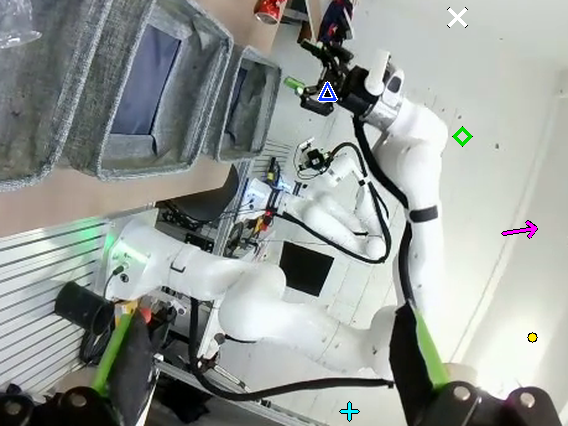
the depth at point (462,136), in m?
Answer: 3.61 metres
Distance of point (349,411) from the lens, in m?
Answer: 3.74 metres
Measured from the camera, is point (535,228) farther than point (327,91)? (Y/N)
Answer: Y
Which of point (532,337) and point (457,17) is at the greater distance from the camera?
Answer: Point (457,17)
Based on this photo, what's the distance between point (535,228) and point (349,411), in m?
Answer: 2.22 metres
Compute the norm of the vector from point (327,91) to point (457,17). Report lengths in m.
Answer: 3.12 metres
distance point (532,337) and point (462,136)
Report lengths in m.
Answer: 1.79 metres
